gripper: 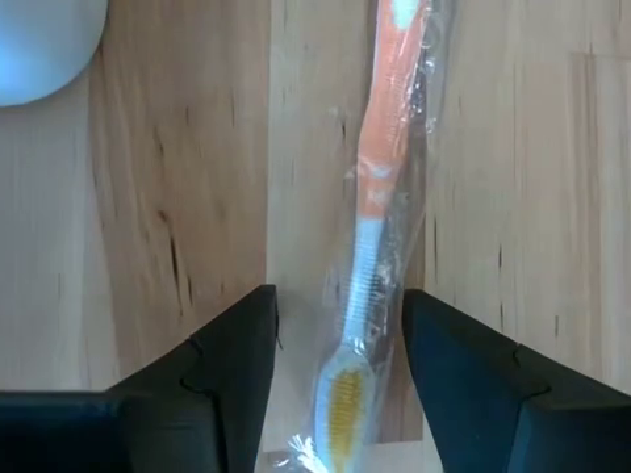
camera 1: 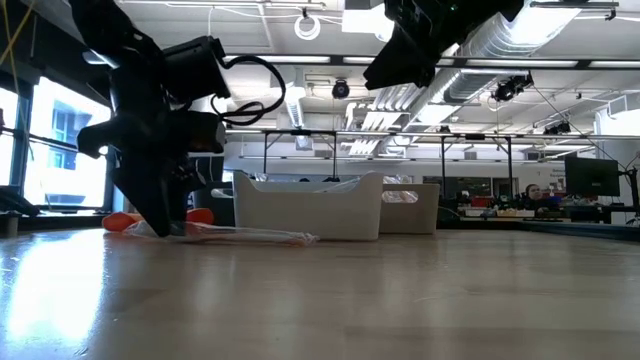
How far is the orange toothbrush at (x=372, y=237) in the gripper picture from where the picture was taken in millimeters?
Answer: 109
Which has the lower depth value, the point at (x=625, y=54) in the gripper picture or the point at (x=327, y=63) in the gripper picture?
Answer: point at (x=327, y=63) in the gripper picture
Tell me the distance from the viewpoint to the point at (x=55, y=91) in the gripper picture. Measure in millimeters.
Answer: 94
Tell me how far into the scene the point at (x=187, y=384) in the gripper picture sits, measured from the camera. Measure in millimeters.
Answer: 60
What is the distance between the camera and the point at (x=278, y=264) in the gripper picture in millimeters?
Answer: 105
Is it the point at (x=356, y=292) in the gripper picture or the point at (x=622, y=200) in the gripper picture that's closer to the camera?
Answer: point at (x=356, y=292) in the gripper picture
